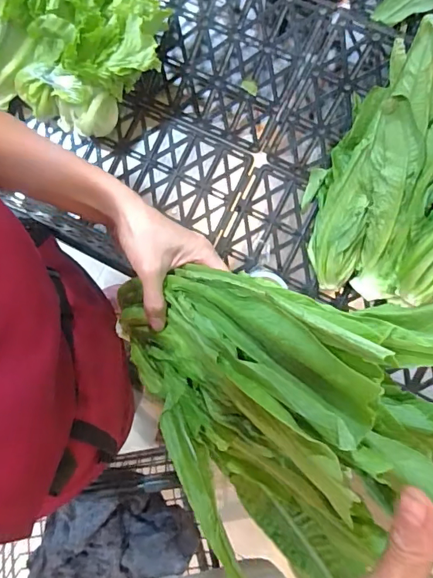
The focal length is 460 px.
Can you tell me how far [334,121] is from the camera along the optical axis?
0.575m

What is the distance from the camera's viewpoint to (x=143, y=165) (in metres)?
0.617

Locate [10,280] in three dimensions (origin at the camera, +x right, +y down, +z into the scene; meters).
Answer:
(-0.130, -0.009, 0.271)

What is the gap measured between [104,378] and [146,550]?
526mm

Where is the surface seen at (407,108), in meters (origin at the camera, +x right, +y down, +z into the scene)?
(0.204, -0.204, 0.499)

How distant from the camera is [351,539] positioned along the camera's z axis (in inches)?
12.37

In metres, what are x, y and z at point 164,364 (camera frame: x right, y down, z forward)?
(-0.047, 0.055, 0.385)

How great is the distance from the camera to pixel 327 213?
1.975 ft

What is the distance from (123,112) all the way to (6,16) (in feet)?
0.636

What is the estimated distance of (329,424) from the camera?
250mm

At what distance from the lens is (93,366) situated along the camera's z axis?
492 millimetres

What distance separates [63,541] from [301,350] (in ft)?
2.599

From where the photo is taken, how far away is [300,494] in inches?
13.13

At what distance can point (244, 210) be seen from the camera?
631 mm

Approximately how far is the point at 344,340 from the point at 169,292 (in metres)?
0.164

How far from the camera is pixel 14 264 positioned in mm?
276

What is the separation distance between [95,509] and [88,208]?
64.9cm
